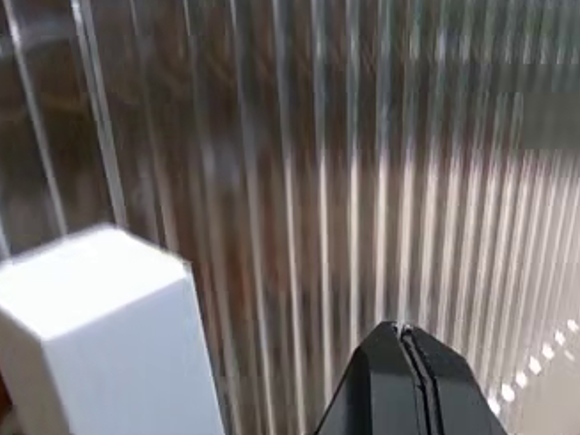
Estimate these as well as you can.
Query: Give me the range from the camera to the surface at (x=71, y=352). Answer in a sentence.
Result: The distance between the lens and the surface at (x=71, y=352) is 7.5 cm.
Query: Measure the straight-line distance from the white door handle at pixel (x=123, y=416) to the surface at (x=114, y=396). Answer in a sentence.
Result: Measured point to point, the white door handle at pixel (x=123, y=416) and the surface at (x=114, y=396) are 0.3 cm apart.
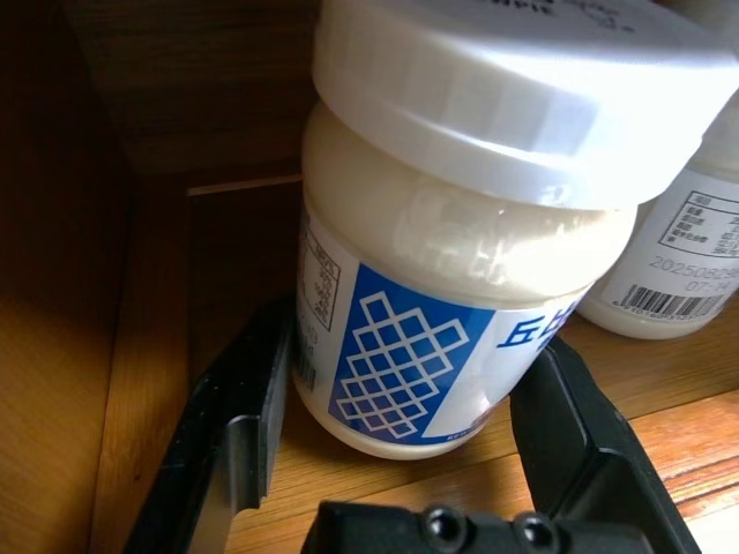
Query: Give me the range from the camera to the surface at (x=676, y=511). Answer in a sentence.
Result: The distance between the lens and the surface at (x=676, y=511) is 6.5 cm.
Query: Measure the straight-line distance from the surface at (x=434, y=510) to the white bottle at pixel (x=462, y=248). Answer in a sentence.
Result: Measured point to point, the surface at (x=434, y=510) and the white bottle at pixel (x=462, y=248) are 3.6 cm apart.
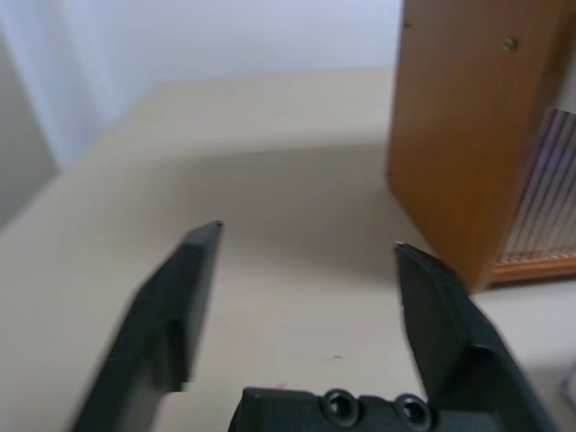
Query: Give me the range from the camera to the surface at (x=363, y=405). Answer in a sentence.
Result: The distance between the lens and the surface at (x=363, y=405) is 6.4 cm.
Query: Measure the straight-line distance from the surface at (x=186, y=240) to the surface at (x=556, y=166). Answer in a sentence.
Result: Measured point to point, the surface at (x=186, y=240) and the surface at (x=556, y=166) are 17.1 cm apart.
